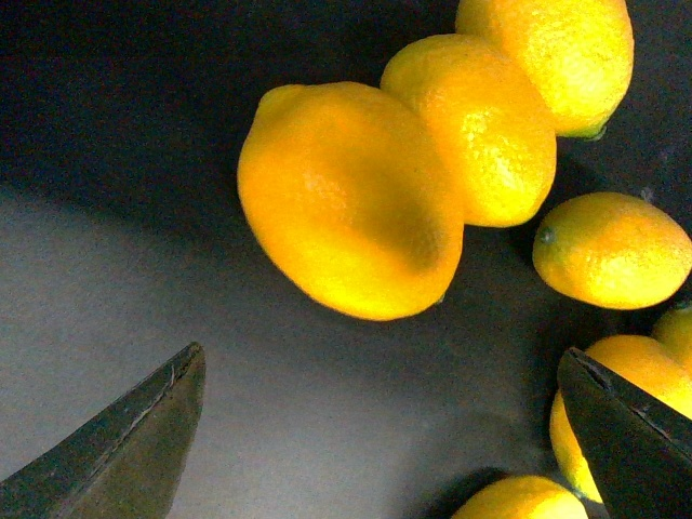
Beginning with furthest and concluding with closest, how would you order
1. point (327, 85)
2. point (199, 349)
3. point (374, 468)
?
1. point (374, 468)
2. point (327, 85)
3. point (199, 349)

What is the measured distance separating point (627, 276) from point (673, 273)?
23 mm

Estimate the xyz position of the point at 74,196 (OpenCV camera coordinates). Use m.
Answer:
(-0.086, -0.022, 0.135)

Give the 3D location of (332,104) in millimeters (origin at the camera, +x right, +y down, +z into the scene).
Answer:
(-4, -47, 124)

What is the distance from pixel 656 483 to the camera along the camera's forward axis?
0.07 meters

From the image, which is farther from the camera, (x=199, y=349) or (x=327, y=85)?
(x=327, y=85)

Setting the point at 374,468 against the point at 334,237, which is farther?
the point at 374,468

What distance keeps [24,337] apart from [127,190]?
55mm

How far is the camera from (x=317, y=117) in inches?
4.84

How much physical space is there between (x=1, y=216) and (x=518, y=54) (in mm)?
181

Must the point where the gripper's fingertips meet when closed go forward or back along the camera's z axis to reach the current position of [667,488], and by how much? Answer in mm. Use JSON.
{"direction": "back", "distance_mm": 30}

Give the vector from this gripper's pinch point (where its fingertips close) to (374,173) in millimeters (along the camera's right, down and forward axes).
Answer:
(0, -48, 20)

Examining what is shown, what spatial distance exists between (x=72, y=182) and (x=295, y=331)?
92 mm

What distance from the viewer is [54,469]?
0.06 m

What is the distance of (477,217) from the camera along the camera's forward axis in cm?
16.2

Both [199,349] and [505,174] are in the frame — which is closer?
[199,349]

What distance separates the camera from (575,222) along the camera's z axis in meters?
0.20

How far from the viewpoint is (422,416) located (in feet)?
0.65

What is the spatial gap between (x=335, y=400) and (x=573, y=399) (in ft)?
0.34

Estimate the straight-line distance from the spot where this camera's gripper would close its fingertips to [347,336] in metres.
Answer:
0.08

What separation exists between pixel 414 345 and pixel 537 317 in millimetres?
75

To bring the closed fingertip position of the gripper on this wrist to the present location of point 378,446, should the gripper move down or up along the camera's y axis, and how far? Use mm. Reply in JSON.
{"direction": "down", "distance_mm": 57}

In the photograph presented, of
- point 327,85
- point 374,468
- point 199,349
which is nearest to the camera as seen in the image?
point 199,349

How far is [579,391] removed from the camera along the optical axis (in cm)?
9.2

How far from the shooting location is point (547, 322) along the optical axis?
227 mm

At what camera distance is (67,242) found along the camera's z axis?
13.5 cm

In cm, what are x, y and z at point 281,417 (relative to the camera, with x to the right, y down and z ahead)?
(-2.5, 6.0, 17.0)
